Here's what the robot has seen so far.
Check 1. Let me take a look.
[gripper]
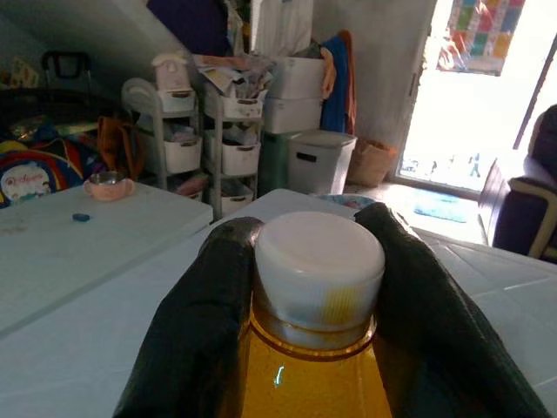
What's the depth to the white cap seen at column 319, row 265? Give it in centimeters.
Roughly 6.7 cm.

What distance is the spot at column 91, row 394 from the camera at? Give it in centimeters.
Roughly 25.5 cm.

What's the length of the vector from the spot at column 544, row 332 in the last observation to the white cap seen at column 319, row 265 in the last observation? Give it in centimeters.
Roughly 43.0 cm.

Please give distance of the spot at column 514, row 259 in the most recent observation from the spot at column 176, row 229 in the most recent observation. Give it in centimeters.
Roughly 79.9 cm.

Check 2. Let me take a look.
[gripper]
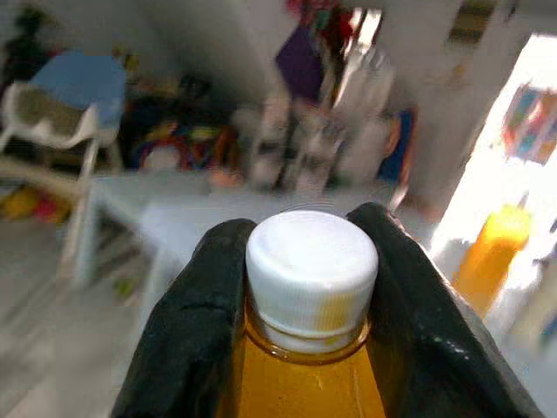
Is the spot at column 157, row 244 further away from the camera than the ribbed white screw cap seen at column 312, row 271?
Yep.

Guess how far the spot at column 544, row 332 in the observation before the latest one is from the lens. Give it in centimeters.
Roughly 37.4 cm.

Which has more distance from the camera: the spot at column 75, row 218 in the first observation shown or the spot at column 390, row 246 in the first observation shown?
The spot at column 75, row 218 in the first observation shown.

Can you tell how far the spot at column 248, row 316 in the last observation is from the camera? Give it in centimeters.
Roughly 7.1 cm.

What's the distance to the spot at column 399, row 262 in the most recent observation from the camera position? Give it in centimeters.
Roughly 7.0 cm.

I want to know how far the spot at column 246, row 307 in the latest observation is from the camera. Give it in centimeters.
Roughly 7.1 cm.

